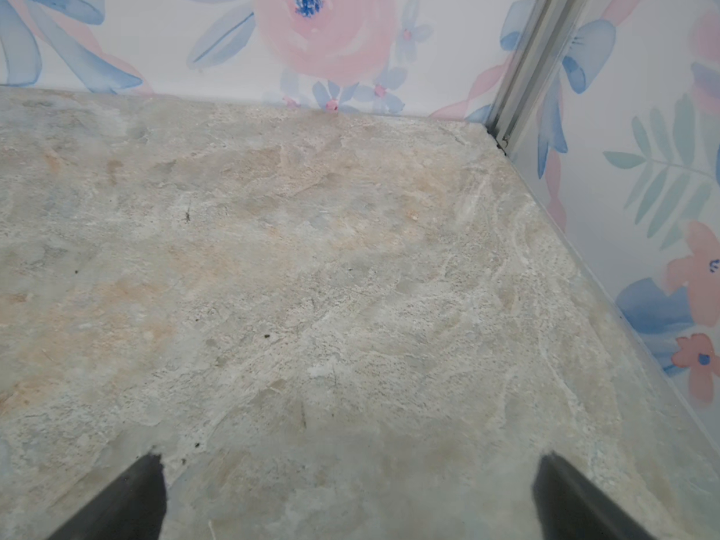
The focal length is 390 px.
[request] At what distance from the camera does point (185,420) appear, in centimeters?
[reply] about 19.5 centimeters
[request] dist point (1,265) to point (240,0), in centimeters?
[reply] about 28.6 centimeters
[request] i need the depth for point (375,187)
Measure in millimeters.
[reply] about 338 millimeters
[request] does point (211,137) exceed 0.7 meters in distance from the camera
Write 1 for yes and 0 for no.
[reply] 0
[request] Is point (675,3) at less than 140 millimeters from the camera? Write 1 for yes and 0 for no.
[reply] 0
